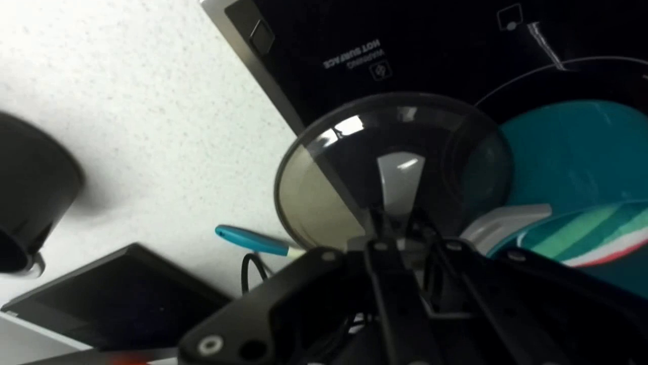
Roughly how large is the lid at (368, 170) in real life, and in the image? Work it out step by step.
Physical size: about 11.0 cm
Opposite edges: (276, 182), (509, 154)
Size in the image = sqrt((509 - 276)^2 + (182 - 154)^2) = 235 px
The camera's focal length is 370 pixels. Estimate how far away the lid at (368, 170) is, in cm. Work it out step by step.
Distance from the camera = focal length * physical size / size in the image = 370 * 11.0 / 235 = 17.3 cm
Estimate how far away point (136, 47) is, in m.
0.225
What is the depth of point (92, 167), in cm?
31.5
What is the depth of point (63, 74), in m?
0.246
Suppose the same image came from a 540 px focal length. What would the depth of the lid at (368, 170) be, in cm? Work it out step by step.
Distance from the camera = focal length * physical size / size in the image = 540 * 11.0 / 235 = 25.3 cm
